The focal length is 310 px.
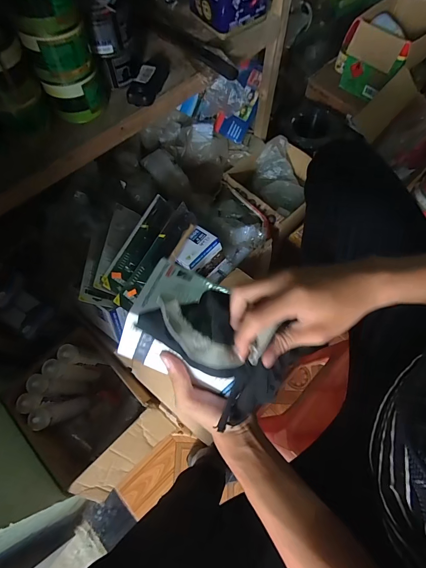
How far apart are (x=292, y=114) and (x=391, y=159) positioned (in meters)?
0.38

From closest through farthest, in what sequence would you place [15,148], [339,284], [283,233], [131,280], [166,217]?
[339,284]
[15,148]
[131,280]
[166,217]
[283,233]

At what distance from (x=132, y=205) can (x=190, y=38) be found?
41.3cm

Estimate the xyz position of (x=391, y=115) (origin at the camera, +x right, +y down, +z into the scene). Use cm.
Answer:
(58.2, -54.0, 105.5)

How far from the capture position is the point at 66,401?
0.83 m

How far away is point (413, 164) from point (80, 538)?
5.063 feet

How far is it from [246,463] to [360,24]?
126.4cm

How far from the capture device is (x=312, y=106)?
1.18 metres

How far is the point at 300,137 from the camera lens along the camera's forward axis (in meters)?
1.10

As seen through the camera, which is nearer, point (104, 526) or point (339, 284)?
point (339, 284)

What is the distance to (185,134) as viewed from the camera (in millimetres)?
998

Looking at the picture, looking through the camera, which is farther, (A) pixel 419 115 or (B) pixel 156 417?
(A) pixel 419 115

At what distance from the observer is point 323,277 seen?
0.29m

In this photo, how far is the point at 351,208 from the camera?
1.841 feet

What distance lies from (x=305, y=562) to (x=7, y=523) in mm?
440

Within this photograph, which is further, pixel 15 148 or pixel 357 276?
pixel 15 148

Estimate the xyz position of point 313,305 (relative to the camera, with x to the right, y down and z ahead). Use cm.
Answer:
(8.8, 2.1, 27.4)

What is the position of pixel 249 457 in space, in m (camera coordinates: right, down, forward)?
(0.040, 0.187, 0.324)

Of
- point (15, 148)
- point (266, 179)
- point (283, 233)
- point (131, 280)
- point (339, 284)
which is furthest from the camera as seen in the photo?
point (266, 179)

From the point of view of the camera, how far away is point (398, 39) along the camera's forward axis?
98.1 centimetres

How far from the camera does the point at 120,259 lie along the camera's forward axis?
706 millimetres

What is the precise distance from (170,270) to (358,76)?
1.15 m

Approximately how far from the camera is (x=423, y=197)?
109.4 centimetres
